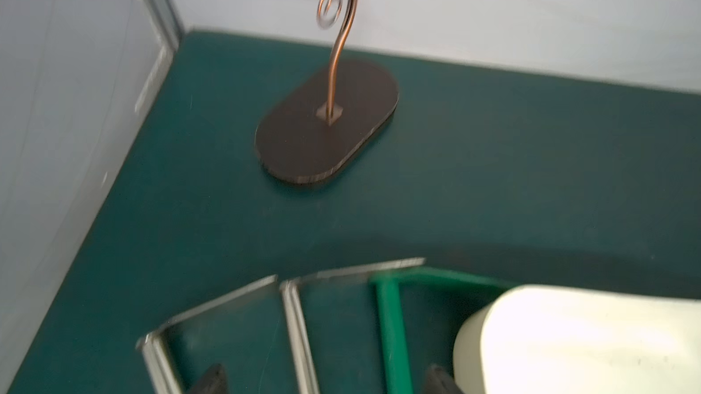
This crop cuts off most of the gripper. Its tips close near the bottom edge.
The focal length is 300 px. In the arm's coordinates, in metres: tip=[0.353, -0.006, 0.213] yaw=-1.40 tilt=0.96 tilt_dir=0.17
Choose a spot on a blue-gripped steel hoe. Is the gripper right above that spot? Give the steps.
Blue-gripped steel hoe: pixel (304, 364)
Where the gripper would land: (321, 387)
Error right in the picture ~ -0.015 m
Error up in the picture ~ 0.017 m
Picture right, in the arm's axes = (cos(yaw), sin(yaw)) = (cos(-1.40), sin(-1.40)) = (0.170, -0.985)
Picture up, in the arm's axes = (-sin(yaw), cos(yaw)) = (0.985, 0.170)
Move = error right * picture right + error up * picture up = -0.015 * (0.170, -0.985) + 0.017 * (0.985, 0.170) = (0.014, 0.018) m
Goal = tip + move = (0.353, -0.006) + (0.014, 0.018) = (0.367, 0.012) m
Distance to move = sqrt(0.014**2 + 0.018**2) = 0.023 m
Lined up (within 0.02 m)? 0.023 >= 0.02, so no
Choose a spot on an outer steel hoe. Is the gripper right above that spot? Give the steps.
Outer steel hoe: pixel (157, 364)
Where the gripper would land: (321, 387)
Error right in the picture ~ -0.141 m
Error up in the picture ~ 0.016 m
Picture right, in the arm's axes = (cos(yaw), sin(yaw)) = (cos(-1.40), sin(-1.40)) = (0.170, -0.985)
Picture up, in the arm's axes = (-sin(yaw), cos(yaw)) = (0.985, 0.170)
Move = error right * picture right + error up * picture up = -0.141 * (0.170, -0.985) + 0.016 * (0.985, 0.170) = (-0.008, 0.142) m
Goal = tip + move = (0.353, -0.006) + (-0.008, 0.142) = (0.345, 0.136) m
Distance to move = sqrt((-0.008)**2 + 0.142**2) = 0.142 m
Lined up (within 0.02 m)? 0.142 >= 0.02, so no
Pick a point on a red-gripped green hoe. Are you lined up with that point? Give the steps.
Red-gripped green hoe: pixel (394, 364)
Where the gripper would land: (321, 387)
Error right in the picture ~ 0.063 m
Error up in the picture ~ 0.017 m
Picture right, in the arm's axes = (cos(yaw), sin(yaw)) = (cos(-1.40), sin(-1.40)) = (0.170, -0.985)
Picture up, in the arm's axes = (-sin(yaw), cos(yaw)) = (0.985, 0.170)
Move = error right * picture right + error up * picture up = 0.063 * (0.170, -0.985) + 0.017 * (0.985, 0.170) = (0.027, -0.059) m
Goal = tip + move = (0.353, -0.006) + (0.027, -0.059) = (0.380, -0.065) m
Distance to move = sqrt(0.027**2 + (-0.059)**2) = 0.065 m
Lined up (within 0.02 m)? 0.065 >= 0.02, so no
